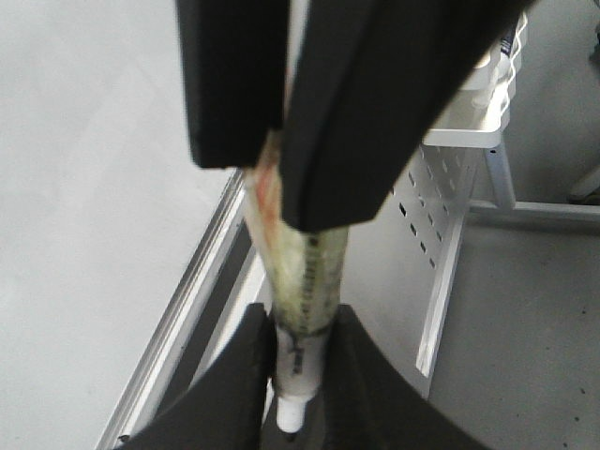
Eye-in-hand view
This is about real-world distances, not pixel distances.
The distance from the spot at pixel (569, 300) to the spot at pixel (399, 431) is 38.8 inches.
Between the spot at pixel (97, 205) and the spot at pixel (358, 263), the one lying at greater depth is the spot at pixel (358, 263).
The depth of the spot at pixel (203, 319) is 9.5 inches.
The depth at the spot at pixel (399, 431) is 2.7 inches.
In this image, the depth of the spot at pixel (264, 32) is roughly 2.7 inches.
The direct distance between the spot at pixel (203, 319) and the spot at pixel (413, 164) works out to 13.2 inches.
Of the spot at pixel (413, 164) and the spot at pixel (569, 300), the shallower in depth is the spot at pixel (413, 164).
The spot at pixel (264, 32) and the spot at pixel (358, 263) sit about 13.5 inches from each other.
